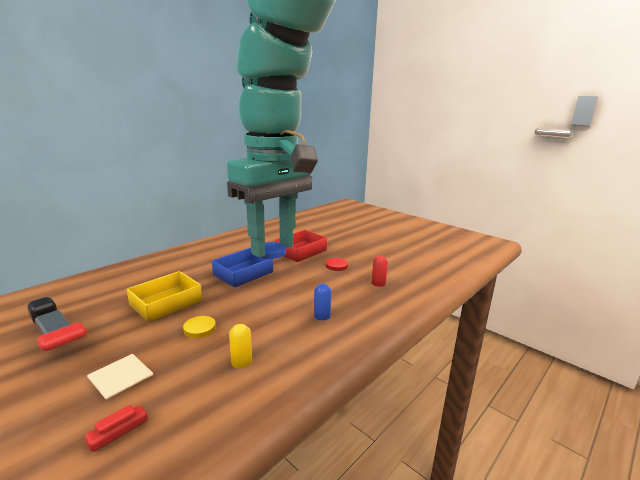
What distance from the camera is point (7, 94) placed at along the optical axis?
1.612 meters

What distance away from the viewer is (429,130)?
1.866 meters

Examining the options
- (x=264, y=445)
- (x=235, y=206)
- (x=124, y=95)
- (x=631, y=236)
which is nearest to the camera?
(x=264, y=445)

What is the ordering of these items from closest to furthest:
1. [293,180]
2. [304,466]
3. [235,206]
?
[293,180] → [304,466] → [235,206]

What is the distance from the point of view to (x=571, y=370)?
168.0cm

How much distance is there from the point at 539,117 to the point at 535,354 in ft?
3.466

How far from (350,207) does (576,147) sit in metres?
0.997

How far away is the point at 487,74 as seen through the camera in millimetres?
1626

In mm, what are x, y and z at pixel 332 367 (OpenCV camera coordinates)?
(16, 160, 481)

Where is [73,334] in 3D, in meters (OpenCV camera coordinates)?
(-0.301, 0.116, 0.469)

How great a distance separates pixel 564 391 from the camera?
156.1 cm

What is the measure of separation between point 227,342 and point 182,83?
201.0 cm

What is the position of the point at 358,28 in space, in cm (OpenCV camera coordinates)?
(21.3, -117.1, 212.3)

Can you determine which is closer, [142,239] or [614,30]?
[614,30]

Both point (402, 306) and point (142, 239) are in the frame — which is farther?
point (142, 239)

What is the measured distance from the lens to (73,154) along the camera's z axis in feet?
6.055

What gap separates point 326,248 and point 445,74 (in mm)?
1326

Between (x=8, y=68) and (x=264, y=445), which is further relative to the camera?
(x=8, y=68)

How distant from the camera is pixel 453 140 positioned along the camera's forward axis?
1797 mm

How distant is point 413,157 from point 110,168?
61.54 inches

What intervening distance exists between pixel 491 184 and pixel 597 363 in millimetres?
876

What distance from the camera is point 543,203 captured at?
5.265 ft

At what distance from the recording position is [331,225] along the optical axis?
0.978m
